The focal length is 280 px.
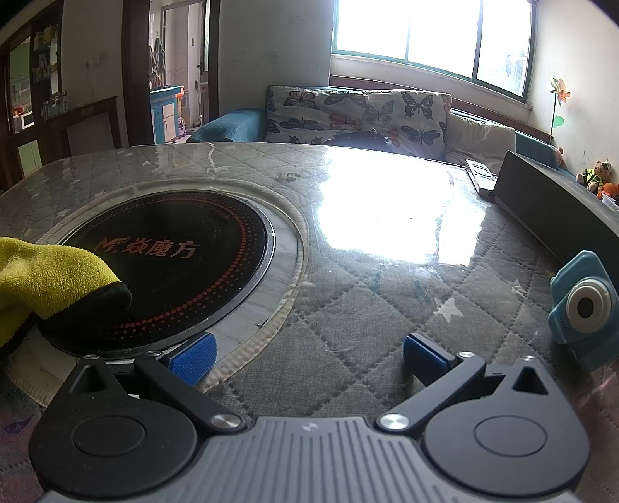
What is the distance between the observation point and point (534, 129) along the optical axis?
5.390 feet

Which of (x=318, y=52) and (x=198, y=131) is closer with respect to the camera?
(x=198, y=131)

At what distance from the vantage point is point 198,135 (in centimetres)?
111.3

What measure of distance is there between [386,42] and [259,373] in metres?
2.681

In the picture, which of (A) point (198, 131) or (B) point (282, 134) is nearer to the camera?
(A) point (198, 131)

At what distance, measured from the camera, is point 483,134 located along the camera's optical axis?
1425 mm

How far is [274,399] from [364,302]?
80 millimetres

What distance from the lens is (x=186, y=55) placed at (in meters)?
2.830

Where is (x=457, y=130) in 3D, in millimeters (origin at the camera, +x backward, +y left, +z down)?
(-1464, -897, -858)

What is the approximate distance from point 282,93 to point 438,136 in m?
0.962

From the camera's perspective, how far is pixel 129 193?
0.291 meters

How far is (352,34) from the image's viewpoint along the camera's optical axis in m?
1.811

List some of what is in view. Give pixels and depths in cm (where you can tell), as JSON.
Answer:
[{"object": "yellow cloth", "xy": [42, 279]}, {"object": "round black cooktop", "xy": [170, 263], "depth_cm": 18.8}, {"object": "long dark box", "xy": [549, 209]}, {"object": "bright window", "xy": [430, 35]}]

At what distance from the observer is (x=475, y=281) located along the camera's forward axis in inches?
7.61

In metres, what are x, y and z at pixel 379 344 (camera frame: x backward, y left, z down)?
(-0.143, -0.036, 0.037)

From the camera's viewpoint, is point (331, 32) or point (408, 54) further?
point (408, 54)

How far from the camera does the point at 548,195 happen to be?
0.827 feet

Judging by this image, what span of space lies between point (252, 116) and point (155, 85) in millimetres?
2393
